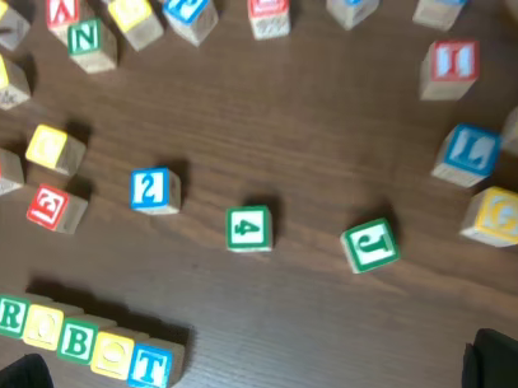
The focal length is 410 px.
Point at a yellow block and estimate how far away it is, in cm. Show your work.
Pixel: (49, 141)
Edge pixels: (39, 163), (54, 129)
Span in the image = √((54 − 39)² + (163 − 129)²) = 37 px
True span ≈ 3.0 cm
Distance = focal length × true span / span in the image = 410 × 3.0 / 37 = 33.2 cm
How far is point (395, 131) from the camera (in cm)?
31.8
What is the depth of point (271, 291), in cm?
31.8
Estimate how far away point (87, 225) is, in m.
0.350
